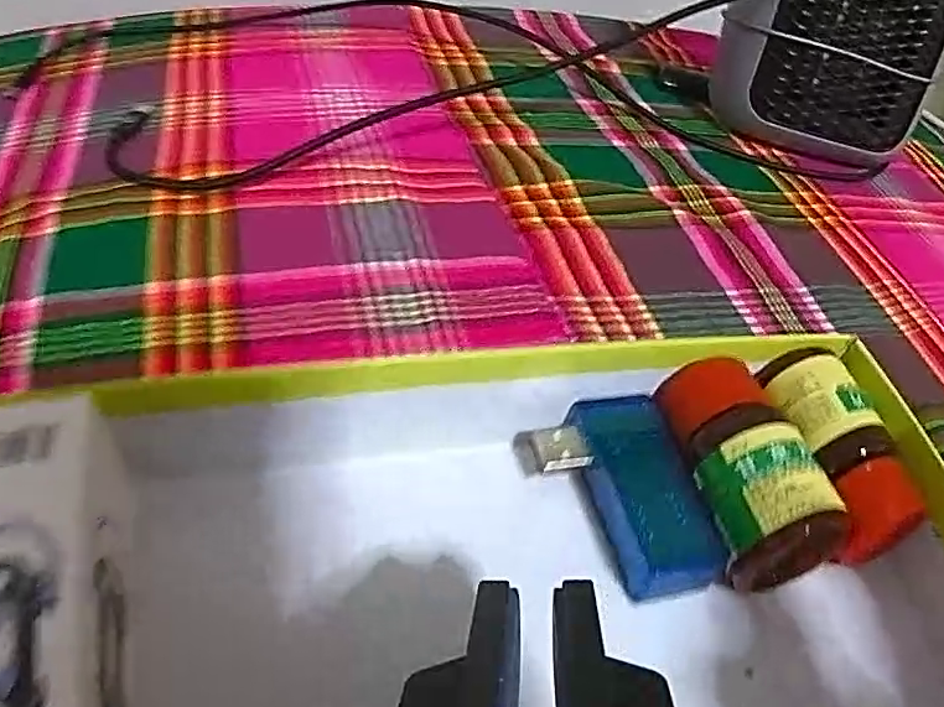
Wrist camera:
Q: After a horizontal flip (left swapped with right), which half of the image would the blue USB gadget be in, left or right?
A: left
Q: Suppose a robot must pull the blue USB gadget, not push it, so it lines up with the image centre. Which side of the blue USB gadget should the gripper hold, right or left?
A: left
